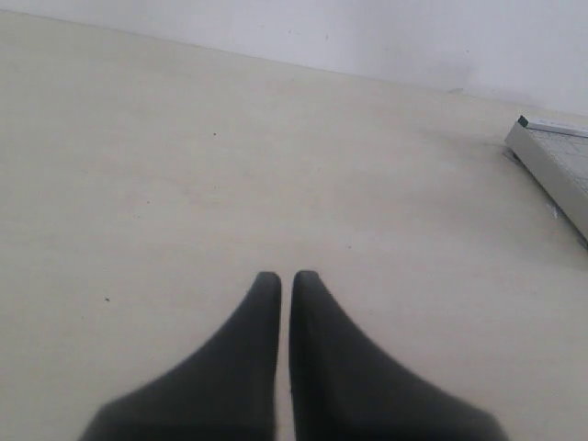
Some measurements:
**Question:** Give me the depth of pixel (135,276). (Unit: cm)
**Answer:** 30.6 centimeters

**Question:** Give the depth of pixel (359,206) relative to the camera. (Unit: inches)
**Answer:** 16.5 inches

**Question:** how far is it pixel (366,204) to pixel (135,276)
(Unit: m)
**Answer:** 0.217 meters

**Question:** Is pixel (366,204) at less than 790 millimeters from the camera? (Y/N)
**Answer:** Y

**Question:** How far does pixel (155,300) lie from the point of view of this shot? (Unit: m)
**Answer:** 0.295 meters

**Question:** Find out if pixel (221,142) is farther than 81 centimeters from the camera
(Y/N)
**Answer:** N

